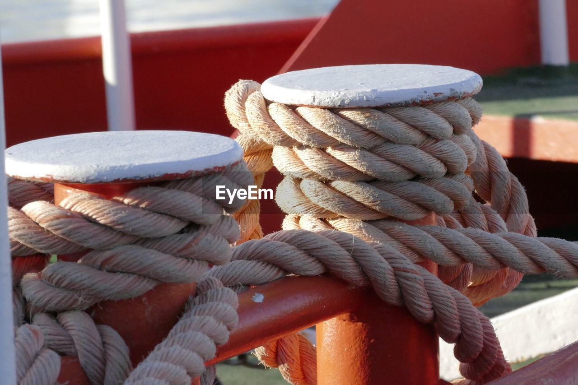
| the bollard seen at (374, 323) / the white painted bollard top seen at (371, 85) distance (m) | 0.27 |
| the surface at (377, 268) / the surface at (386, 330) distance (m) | 0.10 |
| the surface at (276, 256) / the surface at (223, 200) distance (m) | 0.14 |
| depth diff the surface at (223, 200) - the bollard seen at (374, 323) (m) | -0.21 |
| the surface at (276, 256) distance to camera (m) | 1.15 |
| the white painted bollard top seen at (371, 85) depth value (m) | 1.26 |
